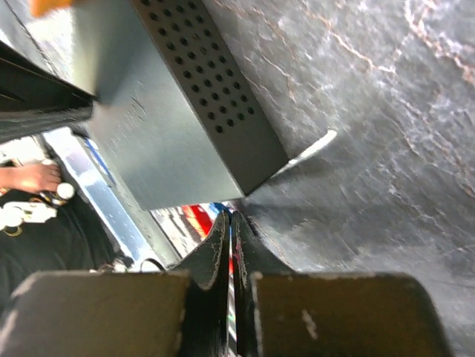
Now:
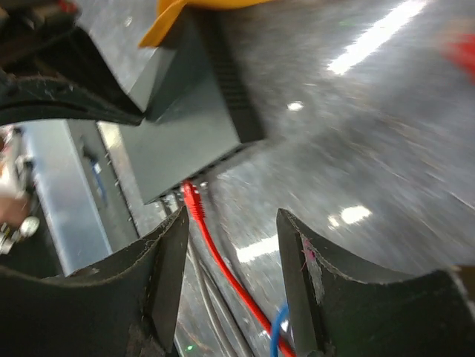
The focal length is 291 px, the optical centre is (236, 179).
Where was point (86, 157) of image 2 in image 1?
[77, 135]
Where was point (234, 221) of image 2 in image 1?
hidden
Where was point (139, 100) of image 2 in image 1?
[86, 88]
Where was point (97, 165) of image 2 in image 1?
[91, 141]
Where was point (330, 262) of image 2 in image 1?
on the gripper
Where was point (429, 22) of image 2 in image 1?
out of view
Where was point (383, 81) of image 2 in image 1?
out of view
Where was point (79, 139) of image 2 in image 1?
hidden
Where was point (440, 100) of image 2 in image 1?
out of view
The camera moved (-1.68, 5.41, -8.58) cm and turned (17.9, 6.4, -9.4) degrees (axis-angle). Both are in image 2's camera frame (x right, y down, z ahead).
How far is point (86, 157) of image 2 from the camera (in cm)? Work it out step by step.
Match in image 1: (77, 135)
Lens distortion: small
With the camera's turn undone = (77, 135) rotated by (-17.9, -6.4, 9.4) degrees = (37, 197)
Shift in x = 37 - 86 = -49 px
Pixels from centre = 37 - 236 = -199 px
Depth = (focal length * move right - pixels from centre * move ahead) / shift = (291 * (-1.68) - (-199) * (-8.58)) / (-49) = (-488.88 - 1707.42) / (-49) = -2196.3 / (-49) = 44.8 cm
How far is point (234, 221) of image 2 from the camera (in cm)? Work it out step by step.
Match in image 1: hidden, so can't triangulate
Depth by eye: about 23.6 cm
